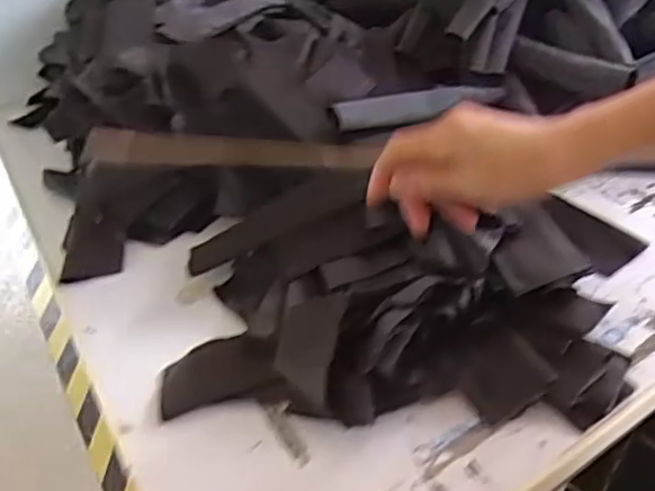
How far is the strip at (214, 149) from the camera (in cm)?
39.3
